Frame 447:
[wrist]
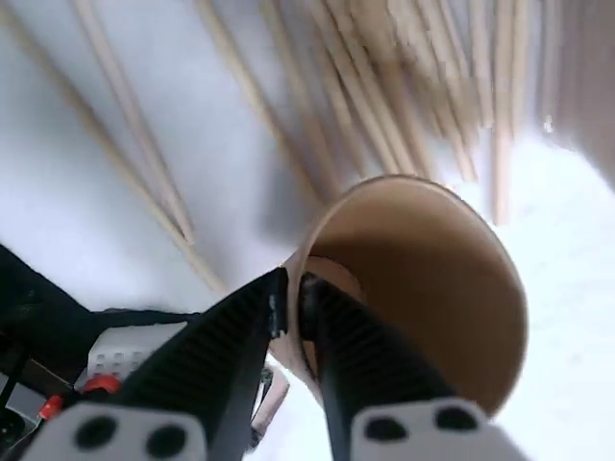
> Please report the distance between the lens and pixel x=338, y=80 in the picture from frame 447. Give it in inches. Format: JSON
{"value_in": 6.3}
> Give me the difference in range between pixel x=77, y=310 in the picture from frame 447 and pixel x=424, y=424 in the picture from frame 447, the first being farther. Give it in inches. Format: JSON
{"value_in": 6.2}
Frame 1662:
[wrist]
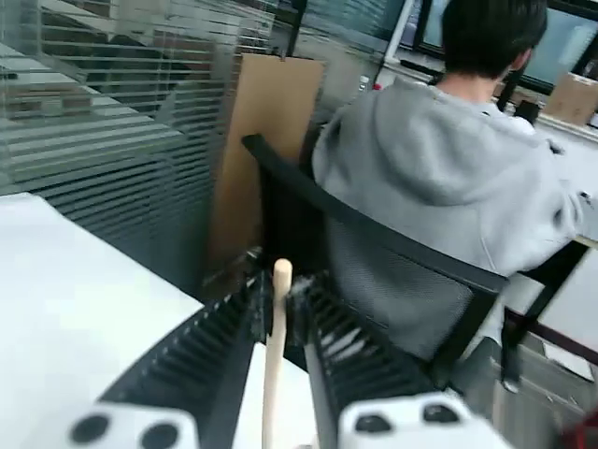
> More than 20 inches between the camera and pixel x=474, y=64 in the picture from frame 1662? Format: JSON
{"value": true}
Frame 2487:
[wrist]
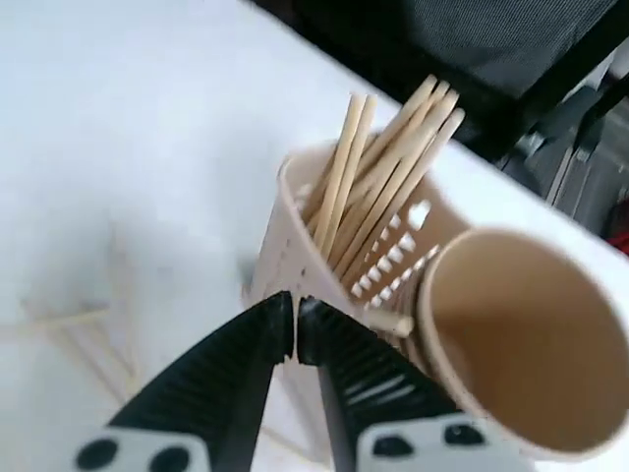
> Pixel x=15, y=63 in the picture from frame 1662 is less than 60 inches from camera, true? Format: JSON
{"value": true}
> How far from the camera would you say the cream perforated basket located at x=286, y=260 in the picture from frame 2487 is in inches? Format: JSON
{"value_in": 8.1}
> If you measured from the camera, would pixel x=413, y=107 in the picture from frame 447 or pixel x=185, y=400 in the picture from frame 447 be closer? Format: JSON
{"value": "pixel x=185, y=400 in the picture from frame 447"}
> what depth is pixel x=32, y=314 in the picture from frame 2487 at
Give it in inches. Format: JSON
{"value_in": 10.8}
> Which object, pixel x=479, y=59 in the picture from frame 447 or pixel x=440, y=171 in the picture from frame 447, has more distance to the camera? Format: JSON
{"value": "pixel x=440, y=171 in the picture from frame 447"}
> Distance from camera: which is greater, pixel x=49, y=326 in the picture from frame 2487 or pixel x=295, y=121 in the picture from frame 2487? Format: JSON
{"value": "pixel x=295, y=121 in the picture from frame 2487"}
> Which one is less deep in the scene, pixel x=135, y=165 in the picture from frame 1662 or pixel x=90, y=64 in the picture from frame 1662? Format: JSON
{"value": "pixel x=90, y=64 in the picture from frame 1662"}
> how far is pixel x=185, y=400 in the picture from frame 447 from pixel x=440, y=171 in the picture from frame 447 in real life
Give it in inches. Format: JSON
{"value_in": 5.2}
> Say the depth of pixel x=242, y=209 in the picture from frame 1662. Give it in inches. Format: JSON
{"value_in": 52.4}
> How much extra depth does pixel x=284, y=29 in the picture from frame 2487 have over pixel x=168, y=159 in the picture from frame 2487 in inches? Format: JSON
{"value_in": 4.6}
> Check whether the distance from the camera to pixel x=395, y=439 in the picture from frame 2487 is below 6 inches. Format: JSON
{"value": true}
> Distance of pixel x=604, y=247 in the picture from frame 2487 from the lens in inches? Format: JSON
{"value_in": 16.9}
